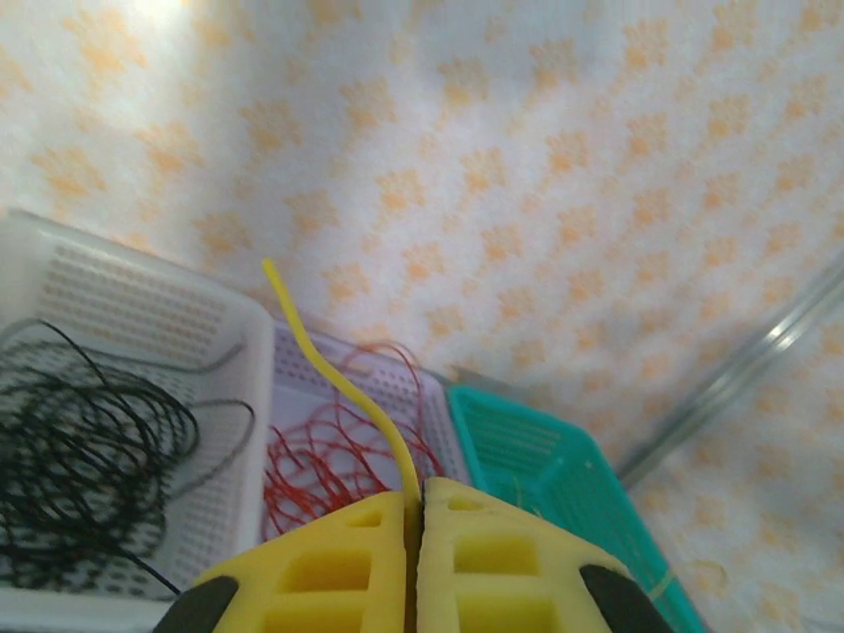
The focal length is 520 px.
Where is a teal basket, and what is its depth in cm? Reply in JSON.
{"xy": [537, 462], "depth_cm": 75.5}
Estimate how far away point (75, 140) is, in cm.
46.0
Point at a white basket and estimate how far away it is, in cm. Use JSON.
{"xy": [124, 302], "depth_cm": 52.8}
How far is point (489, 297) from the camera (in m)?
0.657
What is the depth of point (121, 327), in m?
0.537
